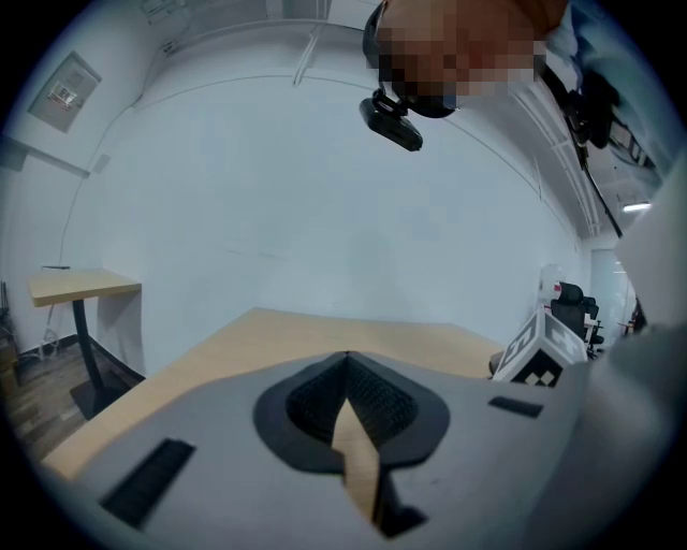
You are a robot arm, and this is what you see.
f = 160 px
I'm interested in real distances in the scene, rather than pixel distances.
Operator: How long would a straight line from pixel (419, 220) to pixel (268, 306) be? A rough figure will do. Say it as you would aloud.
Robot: seventy-eight centimetres
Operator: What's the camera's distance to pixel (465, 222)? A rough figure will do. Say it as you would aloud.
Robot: seventy-four centimetres
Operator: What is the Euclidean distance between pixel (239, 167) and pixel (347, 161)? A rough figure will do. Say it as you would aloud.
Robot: forty-eight centimetres
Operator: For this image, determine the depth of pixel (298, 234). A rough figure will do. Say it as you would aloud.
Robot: sixty-four centimetres
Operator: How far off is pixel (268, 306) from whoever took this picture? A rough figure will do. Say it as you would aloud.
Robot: sixty-five centimetres
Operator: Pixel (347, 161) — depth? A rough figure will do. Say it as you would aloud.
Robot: sixty-three centimetres
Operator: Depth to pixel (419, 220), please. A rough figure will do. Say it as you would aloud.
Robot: seventy centimetres
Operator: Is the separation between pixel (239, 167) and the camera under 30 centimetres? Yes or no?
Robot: no
